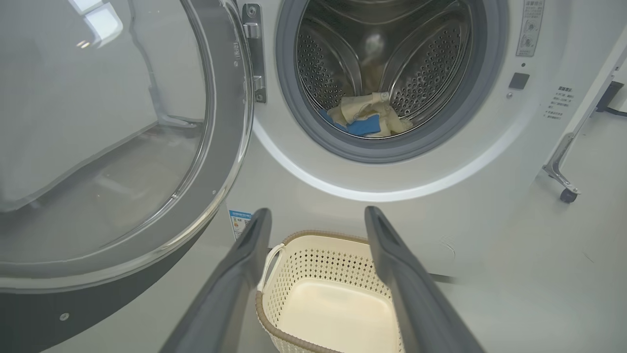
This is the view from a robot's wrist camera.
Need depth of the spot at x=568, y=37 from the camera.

Roughly 28.0 cm.

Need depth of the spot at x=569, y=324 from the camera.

Roughly 50.7 cm.

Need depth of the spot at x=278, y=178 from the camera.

Roughly 46.7 cm.

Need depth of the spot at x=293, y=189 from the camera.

Roughly 47.7 cm.

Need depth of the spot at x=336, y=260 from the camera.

Roughly 51.9 cm.

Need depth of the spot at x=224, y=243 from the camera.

Roughly 62.3 cm.

